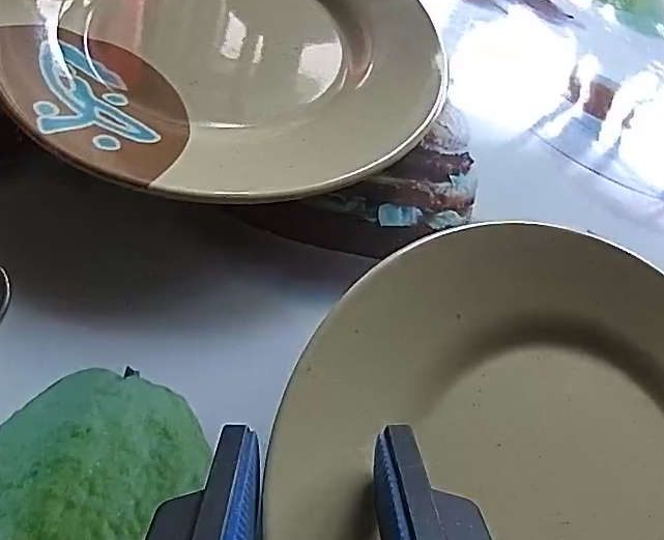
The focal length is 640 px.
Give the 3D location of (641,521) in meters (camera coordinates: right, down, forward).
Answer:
(0.078, 0.062, 0.137)

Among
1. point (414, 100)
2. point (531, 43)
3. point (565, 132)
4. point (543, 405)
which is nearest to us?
point (543, 405)

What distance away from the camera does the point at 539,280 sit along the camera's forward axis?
15.6cm

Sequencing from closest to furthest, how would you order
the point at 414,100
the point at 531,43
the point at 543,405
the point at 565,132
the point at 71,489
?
the point at 71,489, the point at 543,405, the point at 414,100, the point at 565,132, the point at 531,43

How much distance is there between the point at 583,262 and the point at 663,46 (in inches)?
8.46

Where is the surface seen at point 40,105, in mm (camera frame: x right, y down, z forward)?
(-77, -44, 153)

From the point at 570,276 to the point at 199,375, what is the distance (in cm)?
9.7

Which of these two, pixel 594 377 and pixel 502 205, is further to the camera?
pixel 502 205

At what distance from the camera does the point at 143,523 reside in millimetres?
125

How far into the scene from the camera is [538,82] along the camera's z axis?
0.240 m

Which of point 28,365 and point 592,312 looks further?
point 592,312

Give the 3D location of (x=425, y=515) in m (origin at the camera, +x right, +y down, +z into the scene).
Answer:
(0.014, 0.037, 0.090)

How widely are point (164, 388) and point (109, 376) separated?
0.013 metres

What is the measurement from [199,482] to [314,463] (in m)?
0.031

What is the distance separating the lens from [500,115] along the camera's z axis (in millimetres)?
222

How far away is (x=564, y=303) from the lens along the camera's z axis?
156 millimetres

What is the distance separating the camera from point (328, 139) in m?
0.176

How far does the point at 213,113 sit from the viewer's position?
0.178 meters

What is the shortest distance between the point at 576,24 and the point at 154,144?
0.723ft

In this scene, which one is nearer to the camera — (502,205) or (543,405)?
(543,405)

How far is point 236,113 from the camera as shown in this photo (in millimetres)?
180

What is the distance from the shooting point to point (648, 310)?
16.1 cm

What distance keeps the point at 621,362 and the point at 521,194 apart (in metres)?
0.069
